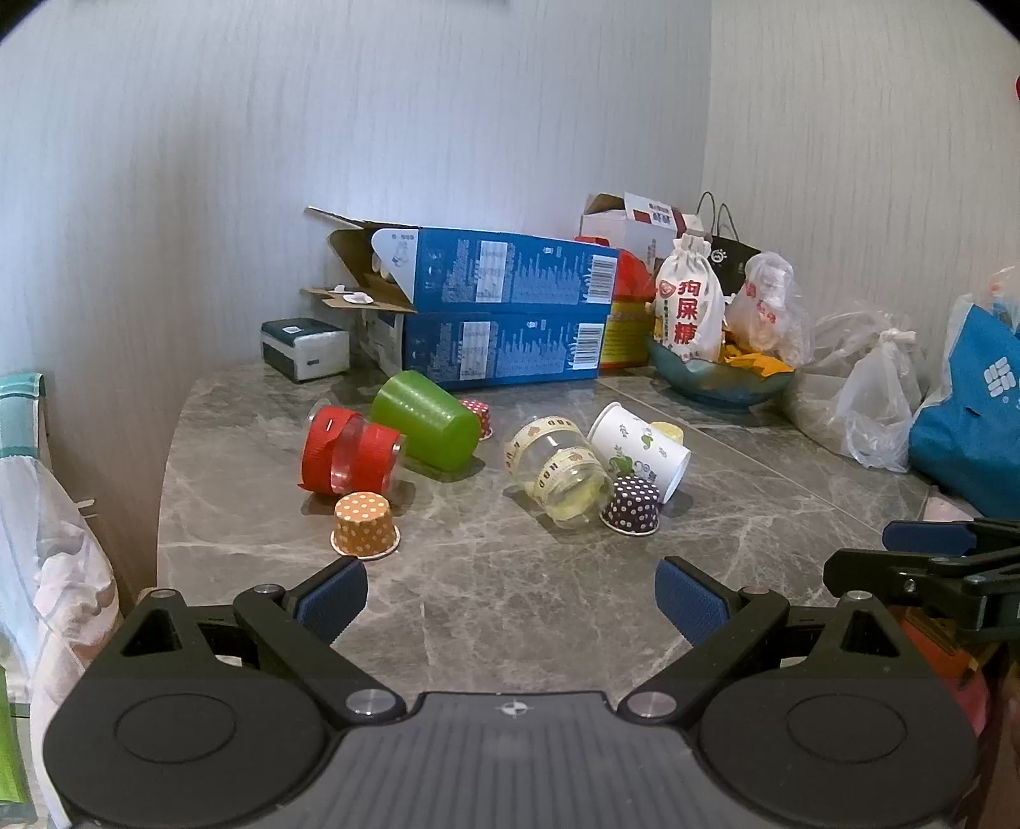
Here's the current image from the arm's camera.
(1) Please work out how wide the green cup at (440, 430) is. Round it. Say it as you would aloud.
Solution: Six centimetres.
(2) What is the longest measurement of the green cup at (440, 430)? Round it. Say it as you would aloud.
Solution: Ten centimetres.
(3) Identify whichever of the bowl and the green cup at (440, 430) lies farther from the camera.
Solution: The bowl.
(4) How far does the orange dotted cup at (366, 534) lie from the point of view of this shot? Round it. Say it as you would aloud.
Solution: Twenty-nine centimetres.
(5) Can you estimate how far the orange dotted cup at (366, 534) is from the bowl at (713, 384)? Round it. Say it as you would aloud.
Solution: Fifty centimetres.
